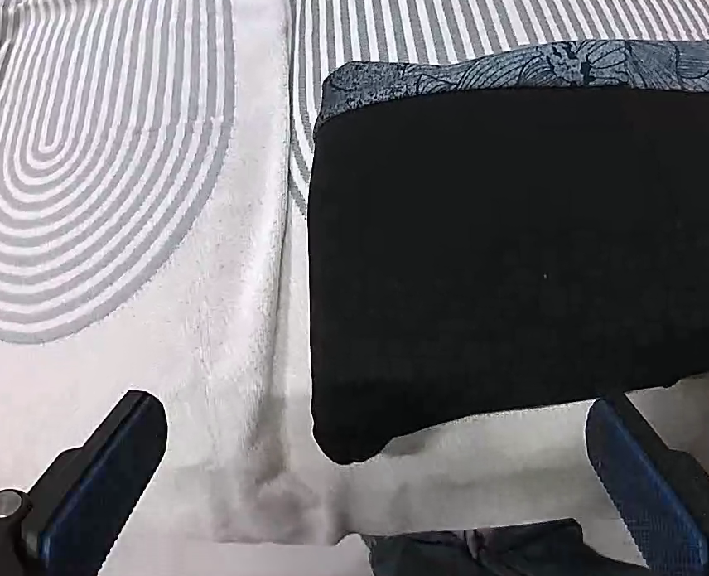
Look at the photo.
**Question:** Please report the distance between the lens and the spot at [233, 283].
**Answer:** 33.9cm

**Question:** Tell me which of the spot at [182, 403] and the spot at [571, 171] is more distant from the lens.
**Answer:** the spot at [182, 403]

**Question:** How far do you reckon the spot at [182, 403] is from the spot at [361, 169]?
**Answer:** 19.3cm

**Question:** Pick the nearer of the spot at [361, 169] and the spot at [239, 155].
**Answer:** the spot at [361, 169]

**Question:** which one closer to camera, the spot at [699, 263] or the spot at [359, 525]?
**Answer:** the spot at [699, 263]

**Question:** Between the spot at [233, 283] and the spot at [699, 263], how far is it?
**Answer:** 28.6cm

**Question:** Let me check the distance from the spot at [359, 525] to the spot at [239, 155].
**Answer:** 28.1cm

